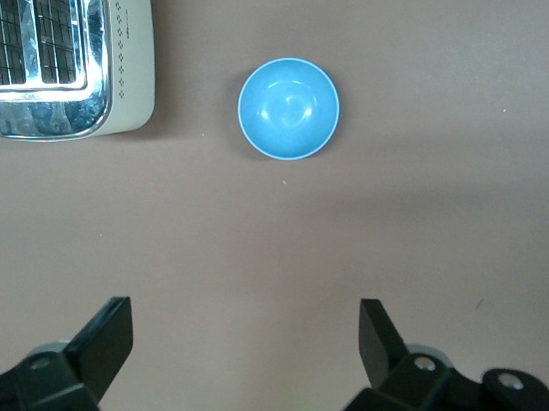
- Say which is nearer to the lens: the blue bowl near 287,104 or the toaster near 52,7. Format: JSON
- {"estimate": "toaster"}
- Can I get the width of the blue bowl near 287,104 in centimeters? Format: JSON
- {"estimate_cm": 13.6}
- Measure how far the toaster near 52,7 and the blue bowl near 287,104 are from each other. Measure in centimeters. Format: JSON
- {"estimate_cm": 30.8}
